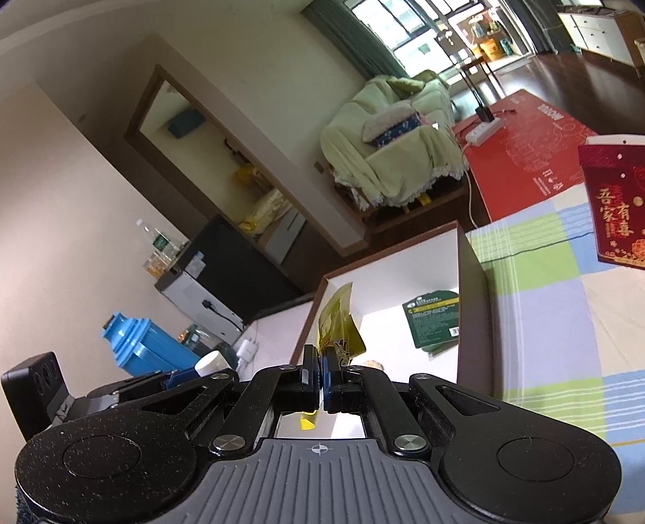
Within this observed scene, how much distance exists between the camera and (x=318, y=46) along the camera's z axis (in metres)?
3.224

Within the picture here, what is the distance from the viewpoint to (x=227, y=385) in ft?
0.273

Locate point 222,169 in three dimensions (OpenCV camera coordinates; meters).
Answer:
(-1.605, -1.517, 4.680)

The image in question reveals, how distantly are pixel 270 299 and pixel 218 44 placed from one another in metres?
2.113

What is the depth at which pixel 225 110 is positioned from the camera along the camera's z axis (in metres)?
1.895

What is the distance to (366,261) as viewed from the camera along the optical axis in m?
0.480

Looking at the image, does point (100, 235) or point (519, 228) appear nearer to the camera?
point (519, 228)

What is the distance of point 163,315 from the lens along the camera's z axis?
1132mm

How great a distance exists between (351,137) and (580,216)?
1.907m

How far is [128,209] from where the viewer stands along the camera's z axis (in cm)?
114.3

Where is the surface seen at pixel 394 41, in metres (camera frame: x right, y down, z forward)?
(1.099, -3.389, 3.731)

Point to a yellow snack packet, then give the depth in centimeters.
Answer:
[339,329], 13.6 centimeters

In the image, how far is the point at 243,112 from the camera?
74.64 inches

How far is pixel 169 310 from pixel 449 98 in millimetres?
3789

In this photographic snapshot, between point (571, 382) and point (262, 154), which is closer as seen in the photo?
point (571, 382)

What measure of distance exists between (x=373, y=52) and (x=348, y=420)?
4647 mm

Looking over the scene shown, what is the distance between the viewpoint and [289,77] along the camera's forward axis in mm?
2458

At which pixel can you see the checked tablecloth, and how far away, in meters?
[547,316], 0.305 meters

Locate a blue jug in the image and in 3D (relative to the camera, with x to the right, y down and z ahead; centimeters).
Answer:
[151,345], at (-32.7, 15.6, 51.0)

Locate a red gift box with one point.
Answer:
(613, 201)

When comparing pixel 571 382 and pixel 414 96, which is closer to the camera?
pixel 571 382
